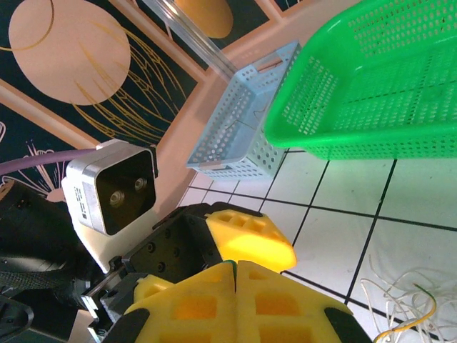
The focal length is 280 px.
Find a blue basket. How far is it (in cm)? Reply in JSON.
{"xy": [232, 150], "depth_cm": 67.4}
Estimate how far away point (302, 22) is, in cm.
61.8
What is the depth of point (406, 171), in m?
0.336
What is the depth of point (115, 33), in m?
0.710
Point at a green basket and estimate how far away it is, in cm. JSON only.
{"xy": [368, 91], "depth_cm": 44.8}
